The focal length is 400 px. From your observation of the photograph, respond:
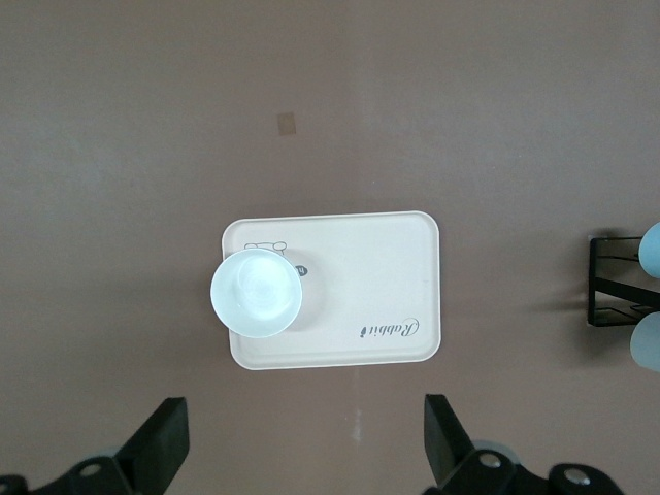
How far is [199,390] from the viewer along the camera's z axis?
1.944 feet

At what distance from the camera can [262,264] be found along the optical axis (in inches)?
21.78

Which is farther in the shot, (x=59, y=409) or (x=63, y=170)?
(x=59, y=409)

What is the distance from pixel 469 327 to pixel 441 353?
5.6 cm

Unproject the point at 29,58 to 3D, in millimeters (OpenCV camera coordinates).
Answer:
(-409, -261, 534)

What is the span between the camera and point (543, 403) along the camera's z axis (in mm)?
603

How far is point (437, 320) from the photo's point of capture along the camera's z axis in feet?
1.91

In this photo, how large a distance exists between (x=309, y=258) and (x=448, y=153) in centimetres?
24.3

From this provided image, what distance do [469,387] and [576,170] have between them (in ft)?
1.15

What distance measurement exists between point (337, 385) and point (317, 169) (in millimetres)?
317

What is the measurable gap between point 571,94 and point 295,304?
0.48 m

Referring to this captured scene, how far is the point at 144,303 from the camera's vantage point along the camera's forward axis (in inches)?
22.69

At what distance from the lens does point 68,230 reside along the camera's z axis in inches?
22.13

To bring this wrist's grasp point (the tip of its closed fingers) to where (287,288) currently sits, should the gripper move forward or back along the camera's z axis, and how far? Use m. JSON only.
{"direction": "forward", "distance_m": 0.391}

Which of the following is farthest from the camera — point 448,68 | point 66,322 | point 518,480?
point 66,322

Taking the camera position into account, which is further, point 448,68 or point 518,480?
point 448,68

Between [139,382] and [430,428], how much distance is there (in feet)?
1.87

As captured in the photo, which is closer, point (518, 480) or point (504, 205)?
point (518, 480)

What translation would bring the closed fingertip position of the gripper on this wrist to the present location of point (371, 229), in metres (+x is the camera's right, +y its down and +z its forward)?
(0.065, -0.094, 0.402)

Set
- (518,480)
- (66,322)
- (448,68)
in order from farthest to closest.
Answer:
(66,322) → (448,68) → (518,480)

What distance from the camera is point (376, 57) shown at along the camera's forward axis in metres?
0.54

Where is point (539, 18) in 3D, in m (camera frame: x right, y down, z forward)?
(0.280, -0.317, 0.536)

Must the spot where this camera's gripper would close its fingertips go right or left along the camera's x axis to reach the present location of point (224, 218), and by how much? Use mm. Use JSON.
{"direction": "left", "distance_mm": 143}

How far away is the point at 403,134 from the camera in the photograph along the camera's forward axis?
55.3 cm

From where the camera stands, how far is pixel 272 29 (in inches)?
21.01

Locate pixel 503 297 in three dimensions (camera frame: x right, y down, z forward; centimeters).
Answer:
(25.0, 6.7, 58.3)

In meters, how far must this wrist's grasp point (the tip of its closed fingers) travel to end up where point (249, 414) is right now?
0.48
